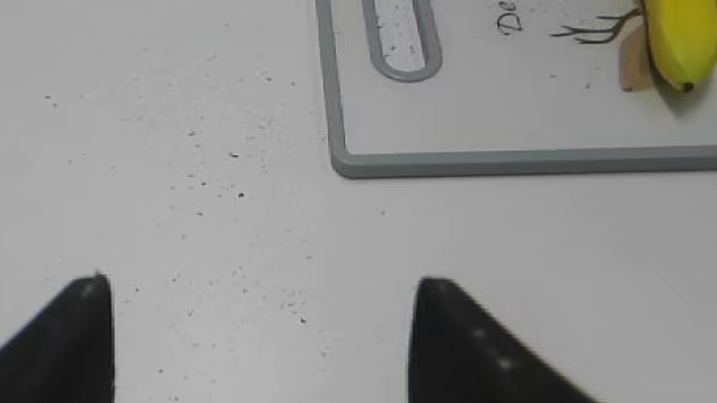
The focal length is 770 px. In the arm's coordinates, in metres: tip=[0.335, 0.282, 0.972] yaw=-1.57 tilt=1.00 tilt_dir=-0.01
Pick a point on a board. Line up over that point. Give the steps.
Board: at (479, 113)
Going straight down, the gripper lands: below the picture
Offset right in the picture: about 0.125 m
Offset up in the picture: about 0.213 m
Picture right, in the arm's axes = (cos(yaw), sin(yaw)) = (cos(-1.57), sin(-1.57)) = (0.001, -1.000)
Picture up, in the arm's axes = (-sin(yaw), cos(yaw)) = (1.000, 0.001)
Move = offset right * picture right + offset up * picture up = 0.125 * (0.001, -1.000) + 0.213 * (1.000, 0.001) = (0.213, -0.125) m
New position = tip + move = (0.335, 0.282) + (0.213, -0.125) = (0.548, 0.157) m
Length of the move = sqrt(0.213^2 + (-0.125)^2) = 0.247 m
Lined up to begin with (within 0.02 m)? 0.247 >= 0.02, so no
